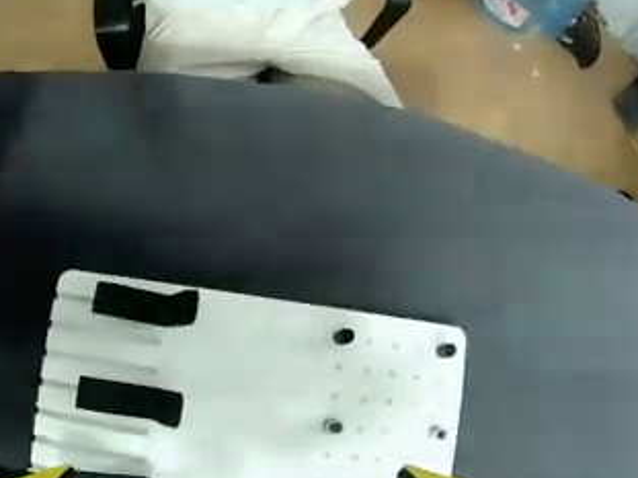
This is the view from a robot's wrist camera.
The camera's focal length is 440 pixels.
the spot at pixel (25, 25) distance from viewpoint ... 1183 millimeters
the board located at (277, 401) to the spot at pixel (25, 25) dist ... 1642 millimeters
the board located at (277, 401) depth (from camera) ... 266 millimeters
